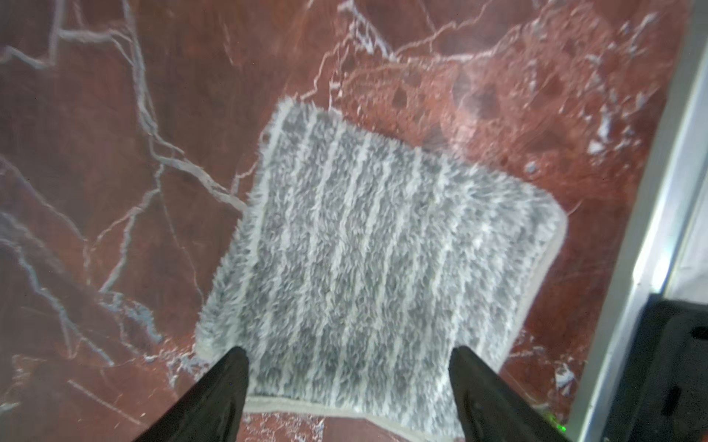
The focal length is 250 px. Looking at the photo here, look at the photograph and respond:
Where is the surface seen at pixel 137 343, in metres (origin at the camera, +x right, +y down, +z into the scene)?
(-0.115, 0.065, 0.136)

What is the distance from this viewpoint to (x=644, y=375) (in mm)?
123

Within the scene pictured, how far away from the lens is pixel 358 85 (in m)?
0.12

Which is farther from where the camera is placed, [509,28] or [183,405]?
[509,28]

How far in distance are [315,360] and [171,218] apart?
0.10 metres

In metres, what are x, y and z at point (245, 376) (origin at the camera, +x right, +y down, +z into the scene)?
(-0.040, 0.057, 0.096)

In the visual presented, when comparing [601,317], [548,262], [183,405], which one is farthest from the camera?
[601,317]

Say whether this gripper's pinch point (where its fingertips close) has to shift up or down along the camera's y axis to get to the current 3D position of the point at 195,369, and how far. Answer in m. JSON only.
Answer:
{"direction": "down", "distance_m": 0.028}

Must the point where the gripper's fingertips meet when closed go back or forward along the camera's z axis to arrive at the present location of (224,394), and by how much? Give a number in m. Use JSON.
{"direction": "back", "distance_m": 0.017}

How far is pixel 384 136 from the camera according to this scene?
0.384 feet

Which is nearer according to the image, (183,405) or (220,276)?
(183,405)

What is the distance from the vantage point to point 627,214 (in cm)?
12.2

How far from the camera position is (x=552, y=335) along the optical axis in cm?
13.2

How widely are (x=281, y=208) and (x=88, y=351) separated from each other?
0.445 feet

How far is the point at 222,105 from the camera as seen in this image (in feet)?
0.38

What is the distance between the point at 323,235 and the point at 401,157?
1.92 inches

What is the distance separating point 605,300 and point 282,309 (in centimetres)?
16.4

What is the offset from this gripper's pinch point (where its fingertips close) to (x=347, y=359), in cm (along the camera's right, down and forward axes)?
(-0.1, 1.4, 2.5)

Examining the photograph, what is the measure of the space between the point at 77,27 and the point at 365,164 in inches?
5.63

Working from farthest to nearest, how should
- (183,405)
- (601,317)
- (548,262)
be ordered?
(601,317), (548,262), (183,405)

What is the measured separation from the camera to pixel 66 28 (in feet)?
0.37

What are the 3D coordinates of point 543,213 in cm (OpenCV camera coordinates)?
(8.2, -0.1, 10.4)

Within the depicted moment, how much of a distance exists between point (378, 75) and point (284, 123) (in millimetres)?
48

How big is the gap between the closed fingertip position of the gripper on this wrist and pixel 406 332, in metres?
0.04

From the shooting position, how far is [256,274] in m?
0.12

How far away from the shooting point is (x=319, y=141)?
0.11 m

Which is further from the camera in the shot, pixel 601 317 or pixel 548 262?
pixel 601 317
